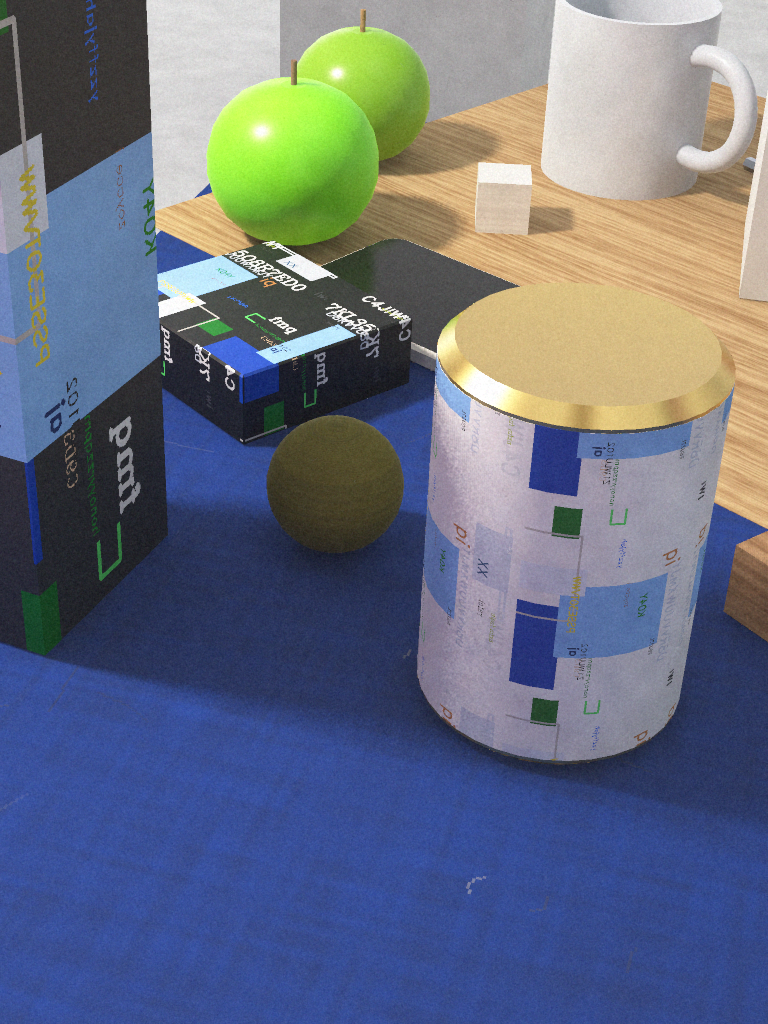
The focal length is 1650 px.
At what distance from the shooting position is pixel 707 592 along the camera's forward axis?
50.9 cm

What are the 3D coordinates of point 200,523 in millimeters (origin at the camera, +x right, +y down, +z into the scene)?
(-59, 4, 531)

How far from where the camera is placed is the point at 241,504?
54.1 centimetres

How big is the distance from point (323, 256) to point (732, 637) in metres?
0.290

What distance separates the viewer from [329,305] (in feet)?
1.980

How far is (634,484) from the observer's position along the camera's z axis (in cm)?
38.9

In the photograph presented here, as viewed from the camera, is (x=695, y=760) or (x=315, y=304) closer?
(x=695, y=760)

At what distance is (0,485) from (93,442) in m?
0.033

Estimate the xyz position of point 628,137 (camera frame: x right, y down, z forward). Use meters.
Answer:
(0.112, -0.171, 0.753)

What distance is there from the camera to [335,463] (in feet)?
1.616

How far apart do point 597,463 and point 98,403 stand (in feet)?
0.498

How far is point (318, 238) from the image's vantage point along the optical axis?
2.285ft

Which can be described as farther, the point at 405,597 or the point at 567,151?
the point at 567,151

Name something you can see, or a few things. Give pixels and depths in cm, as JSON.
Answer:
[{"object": "can", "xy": [568, 517], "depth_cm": 39.3}, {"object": "mug", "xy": [639, 97], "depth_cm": 74.3}]

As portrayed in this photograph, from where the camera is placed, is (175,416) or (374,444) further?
(175,416)

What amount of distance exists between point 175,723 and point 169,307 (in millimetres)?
200

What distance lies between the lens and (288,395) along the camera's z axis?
575mm

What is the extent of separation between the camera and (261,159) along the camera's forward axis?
668 millimetres
